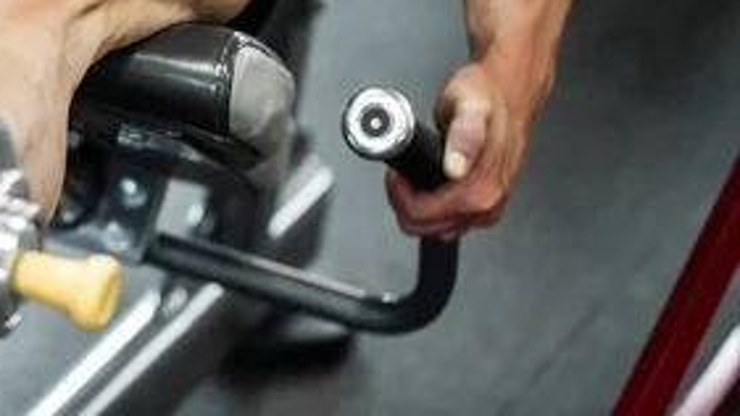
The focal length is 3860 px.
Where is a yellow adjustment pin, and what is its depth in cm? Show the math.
Pixel: (69, 285)
Endpoints: (14, 269), (117, 298)
Size in the image = √((117 − 14)² + (298 − 269)²) = 107 px
True size ≈ 5.7 cm
Distance = focal length × true size ÷ size in the image = 3860 × 5.7 ÷ 107 = 205.6 cm
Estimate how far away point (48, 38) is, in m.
2.581
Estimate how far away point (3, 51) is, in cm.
255.5
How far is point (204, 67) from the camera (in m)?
2.649
